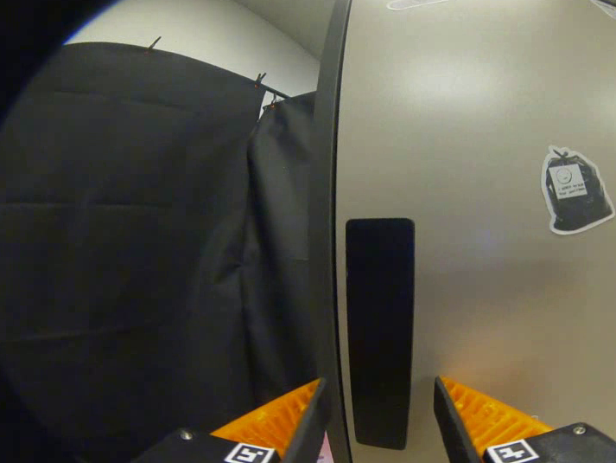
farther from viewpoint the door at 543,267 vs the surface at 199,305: the surface at 199,305
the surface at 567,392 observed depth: 3.1 inches
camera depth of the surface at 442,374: 4.6 inches
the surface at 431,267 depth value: 5.1 inches
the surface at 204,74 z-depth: 37.6 inches
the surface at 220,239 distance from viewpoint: 37.0 inches
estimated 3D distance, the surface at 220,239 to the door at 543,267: 37.0 inches
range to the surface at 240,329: 34.4 inches
